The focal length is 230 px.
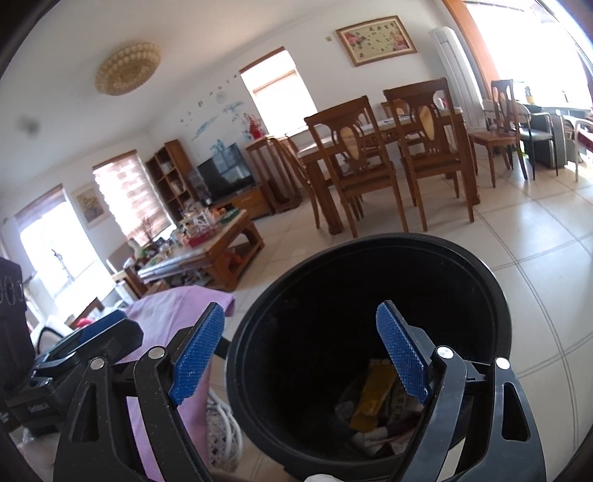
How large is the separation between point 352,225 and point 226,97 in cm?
319.3

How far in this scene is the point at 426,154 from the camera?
137.2 centimetres

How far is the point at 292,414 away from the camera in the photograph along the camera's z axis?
0.775ft

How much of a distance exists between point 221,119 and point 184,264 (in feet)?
9.086

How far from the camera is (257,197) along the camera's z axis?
337.0cm

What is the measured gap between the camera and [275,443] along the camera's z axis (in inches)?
4.96

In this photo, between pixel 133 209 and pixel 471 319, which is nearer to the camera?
pixel 471 319

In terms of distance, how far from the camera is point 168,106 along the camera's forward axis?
10.933 feet

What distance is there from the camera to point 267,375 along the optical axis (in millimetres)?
243

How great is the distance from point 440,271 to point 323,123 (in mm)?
1326

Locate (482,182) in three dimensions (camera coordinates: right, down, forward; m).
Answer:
(1.865, -0.665, 1.688)

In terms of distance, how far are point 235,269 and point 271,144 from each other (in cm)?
193.6

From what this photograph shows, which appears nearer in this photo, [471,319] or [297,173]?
[471,319]

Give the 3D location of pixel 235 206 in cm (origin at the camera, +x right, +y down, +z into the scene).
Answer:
(-97.5, -66.3, 347.8)

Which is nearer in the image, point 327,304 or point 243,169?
point 327,304

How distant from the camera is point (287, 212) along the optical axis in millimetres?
3221

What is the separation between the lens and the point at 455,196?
67.38 inches

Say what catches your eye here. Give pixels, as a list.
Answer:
- yellow wrapper (374, 393)
